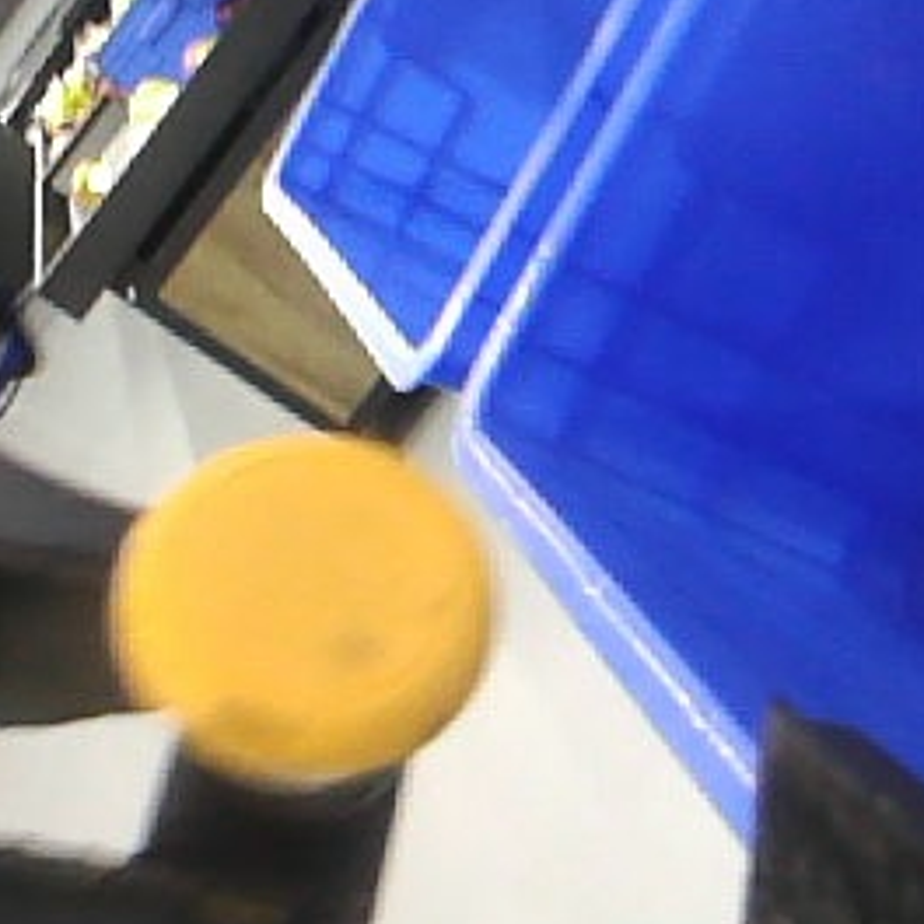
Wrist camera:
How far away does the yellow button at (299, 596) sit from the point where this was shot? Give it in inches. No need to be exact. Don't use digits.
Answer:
seven inches
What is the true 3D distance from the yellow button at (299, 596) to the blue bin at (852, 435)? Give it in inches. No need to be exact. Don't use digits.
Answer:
sixteen inches
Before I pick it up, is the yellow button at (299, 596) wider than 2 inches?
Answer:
no
